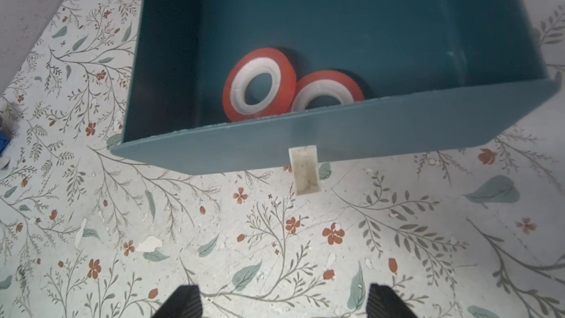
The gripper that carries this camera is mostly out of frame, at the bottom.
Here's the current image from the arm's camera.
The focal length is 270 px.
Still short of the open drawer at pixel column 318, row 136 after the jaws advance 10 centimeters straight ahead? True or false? false
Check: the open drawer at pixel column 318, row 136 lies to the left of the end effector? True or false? false
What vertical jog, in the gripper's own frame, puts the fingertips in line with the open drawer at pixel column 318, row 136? up by 3.5 centimeters
